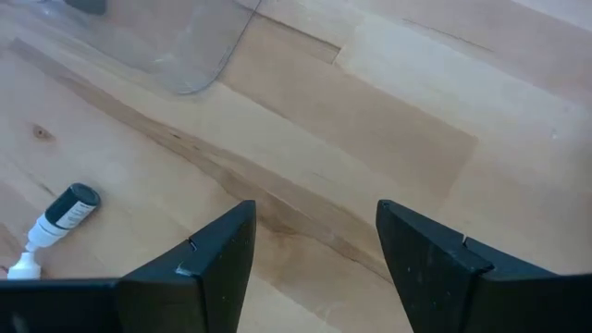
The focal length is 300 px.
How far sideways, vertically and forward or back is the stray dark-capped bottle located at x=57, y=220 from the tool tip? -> 0.151 meters to the left, then 0.037 meters down, then 0.058 meters forward
